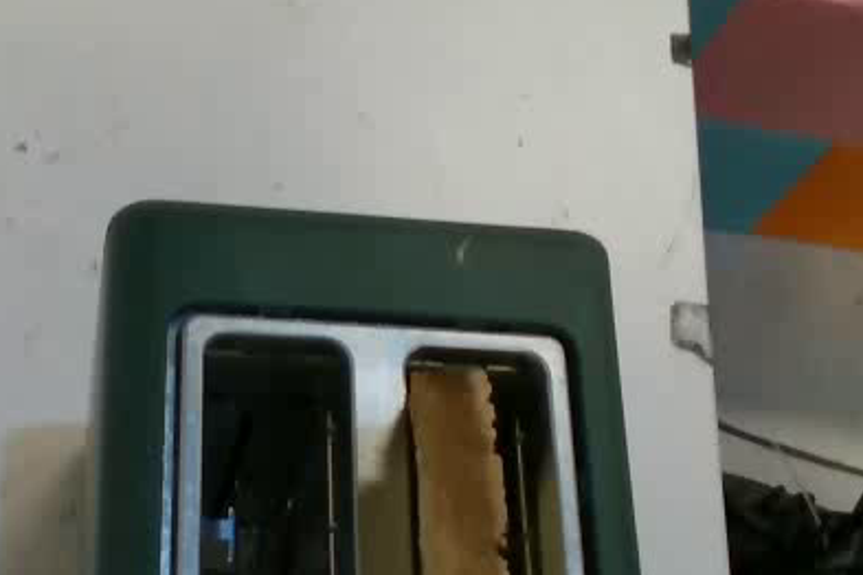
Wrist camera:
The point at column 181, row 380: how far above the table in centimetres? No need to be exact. Its height is 15 centimeters.
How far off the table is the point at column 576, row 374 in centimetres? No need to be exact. Its height is 16 centimeters.
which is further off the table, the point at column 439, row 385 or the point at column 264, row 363 The point at column 439, row 385 is higher.
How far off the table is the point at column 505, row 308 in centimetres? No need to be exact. Its height is 16 centimeters.
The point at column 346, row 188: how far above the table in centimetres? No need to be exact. It's 0 centimeters up.
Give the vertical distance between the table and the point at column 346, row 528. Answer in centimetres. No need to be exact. It's 15 centimeters up.
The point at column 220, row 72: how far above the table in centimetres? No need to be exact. Its height is 0 centimeters.
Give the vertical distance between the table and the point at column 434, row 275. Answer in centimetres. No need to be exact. It's 16 centimeters up.
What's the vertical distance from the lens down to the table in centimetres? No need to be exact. It's 43 centimeters up.
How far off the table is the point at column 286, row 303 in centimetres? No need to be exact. Its height is 16 centimeters.
